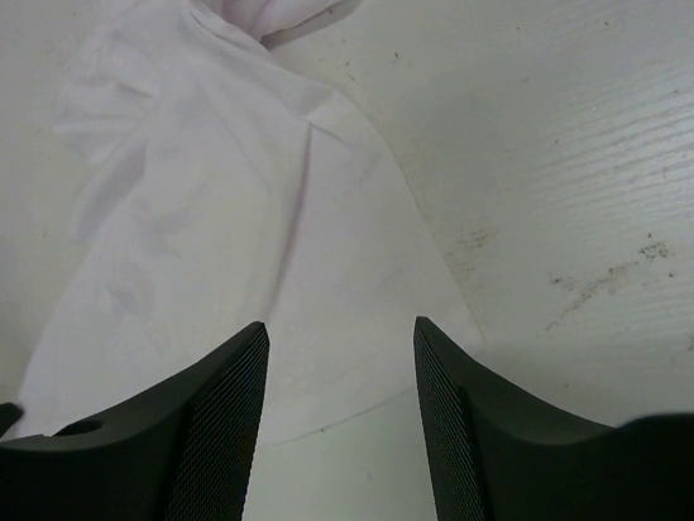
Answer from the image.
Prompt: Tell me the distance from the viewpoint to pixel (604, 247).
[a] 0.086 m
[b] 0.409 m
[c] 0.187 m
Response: c

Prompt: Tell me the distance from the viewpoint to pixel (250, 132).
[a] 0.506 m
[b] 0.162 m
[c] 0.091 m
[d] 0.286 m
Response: d

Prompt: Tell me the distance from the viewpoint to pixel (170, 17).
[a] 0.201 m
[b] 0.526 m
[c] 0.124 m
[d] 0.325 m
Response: d

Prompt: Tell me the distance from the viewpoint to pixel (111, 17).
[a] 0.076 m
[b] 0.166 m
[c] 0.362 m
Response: c

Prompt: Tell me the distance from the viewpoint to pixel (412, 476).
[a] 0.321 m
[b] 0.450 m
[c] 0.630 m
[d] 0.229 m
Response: d

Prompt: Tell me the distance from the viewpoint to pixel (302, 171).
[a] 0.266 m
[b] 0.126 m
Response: a

